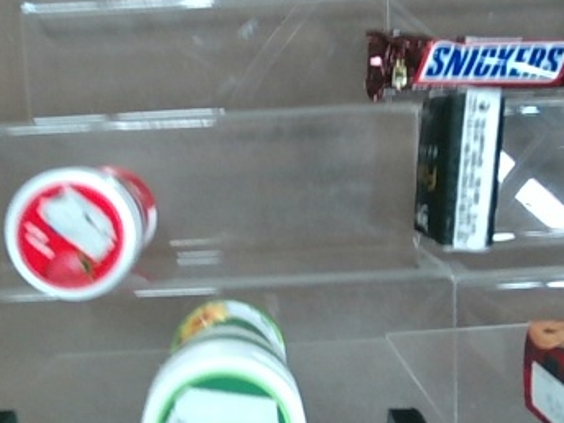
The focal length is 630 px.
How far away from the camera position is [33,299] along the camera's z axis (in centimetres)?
28.2

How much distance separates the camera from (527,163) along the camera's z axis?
43.5cm

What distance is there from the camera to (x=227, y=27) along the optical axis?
1.380 feet

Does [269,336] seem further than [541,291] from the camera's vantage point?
No

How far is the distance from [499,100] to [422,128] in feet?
0.16

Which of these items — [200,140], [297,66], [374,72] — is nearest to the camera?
[200,140]

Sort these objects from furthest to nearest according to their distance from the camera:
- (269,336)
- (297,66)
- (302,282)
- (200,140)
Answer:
(297,66) → (200,140) → (302,282) → (269,336)

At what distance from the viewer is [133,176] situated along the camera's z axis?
343 mm

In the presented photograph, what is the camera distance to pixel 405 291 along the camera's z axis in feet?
0.97

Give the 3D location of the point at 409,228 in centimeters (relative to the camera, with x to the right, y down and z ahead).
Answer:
(7.0, 0.9, 35.6)

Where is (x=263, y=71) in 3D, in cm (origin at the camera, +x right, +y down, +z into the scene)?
(-1.3, -9.5, 42.5)

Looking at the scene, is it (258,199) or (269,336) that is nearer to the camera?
(269,336)

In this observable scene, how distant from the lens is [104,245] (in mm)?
260

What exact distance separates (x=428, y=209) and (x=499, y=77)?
0.392 feet

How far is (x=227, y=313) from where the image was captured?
0.27 metres

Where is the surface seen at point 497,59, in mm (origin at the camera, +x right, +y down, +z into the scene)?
(129, -92, 385)

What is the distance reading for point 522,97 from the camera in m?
0.42

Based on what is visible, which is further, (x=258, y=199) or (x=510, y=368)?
(x=258, y=199)

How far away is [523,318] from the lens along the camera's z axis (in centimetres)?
30.4

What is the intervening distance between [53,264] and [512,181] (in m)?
0.31

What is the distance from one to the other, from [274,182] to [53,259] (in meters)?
0.13

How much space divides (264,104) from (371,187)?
0.11 metres

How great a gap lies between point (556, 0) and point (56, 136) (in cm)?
35.0
